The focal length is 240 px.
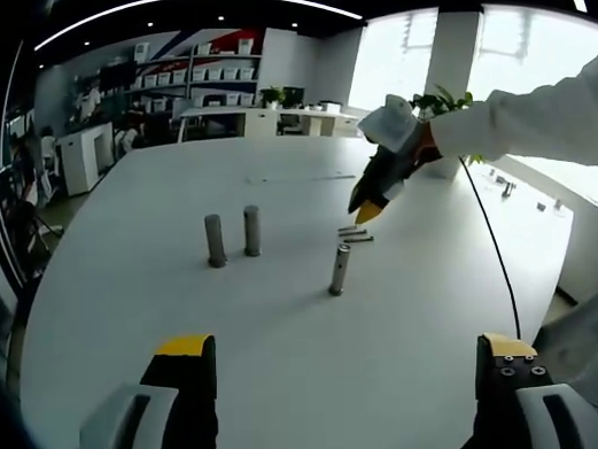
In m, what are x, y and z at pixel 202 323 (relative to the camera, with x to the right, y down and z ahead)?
(-0.103, 0.099, 0.221)

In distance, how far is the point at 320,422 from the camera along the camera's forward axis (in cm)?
14.2

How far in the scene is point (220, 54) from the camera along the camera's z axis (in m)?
4.13

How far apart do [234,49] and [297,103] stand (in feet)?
8.67

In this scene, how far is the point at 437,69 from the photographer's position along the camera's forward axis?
2140mm

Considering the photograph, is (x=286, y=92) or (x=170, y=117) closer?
(x=286, y=92)

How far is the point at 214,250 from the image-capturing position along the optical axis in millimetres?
288

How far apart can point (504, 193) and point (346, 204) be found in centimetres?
81.7

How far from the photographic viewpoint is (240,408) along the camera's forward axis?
0.15 m

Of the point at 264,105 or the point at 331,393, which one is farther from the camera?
the point at 264,105

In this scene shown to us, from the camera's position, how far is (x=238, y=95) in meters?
4.76

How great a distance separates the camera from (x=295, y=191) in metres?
0.53

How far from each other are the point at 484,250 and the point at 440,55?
3011 millimetres

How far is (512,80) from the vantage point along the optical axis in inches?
52.91

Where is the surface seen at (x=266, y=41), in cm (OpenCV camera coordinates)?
(-95.4, -418.9, 439.3)

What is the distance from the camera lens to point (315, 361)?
0.19 m

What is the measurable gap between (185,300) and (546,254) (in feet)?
2.51

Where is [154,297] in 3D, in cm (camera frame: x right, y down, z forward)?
(-17.5, 8.2, 23.9)

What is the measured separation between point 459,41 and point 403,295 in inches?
123.21

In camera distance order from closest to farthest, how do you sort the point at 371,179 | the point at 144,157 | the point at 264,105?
the point at 371,179, the point at 144,157, the point at 264,105

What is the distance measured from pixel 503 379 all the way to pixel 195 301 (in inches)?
10.76

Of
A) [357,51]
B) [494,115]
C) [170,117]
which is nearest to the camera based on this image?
[494,115]

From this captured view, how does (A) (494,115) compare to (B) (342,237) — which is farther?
(B) (342,237)
